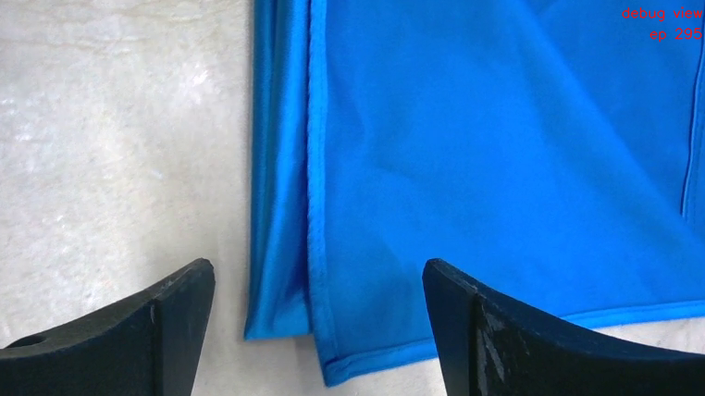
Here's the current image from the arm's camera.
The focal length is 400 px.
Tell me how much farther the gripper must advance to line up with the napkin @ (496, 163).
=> roughly 5.0 centimetres
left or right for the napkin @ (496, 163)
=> right
